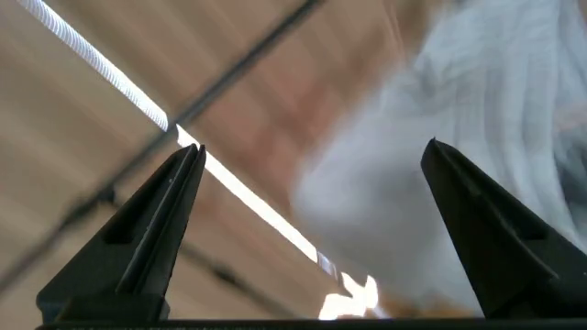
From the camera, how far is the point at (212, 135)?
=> 75.8 centimetres
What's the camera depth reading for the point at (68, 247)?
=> 74.6 centimetres
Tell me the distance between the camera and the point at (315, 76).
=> 78.6 centimetres
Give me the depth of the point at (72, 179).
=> 67.0 centimetres
